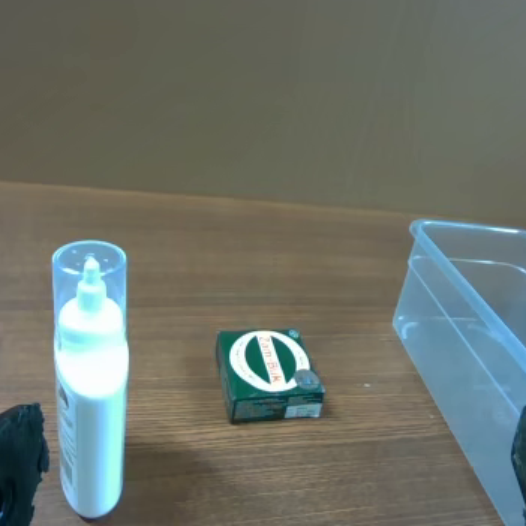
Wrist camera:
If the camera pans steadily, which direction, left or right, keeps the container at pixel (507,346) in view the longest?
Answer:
Right.
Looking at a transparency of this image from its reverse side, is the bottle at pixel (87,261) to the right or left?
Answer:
Right.
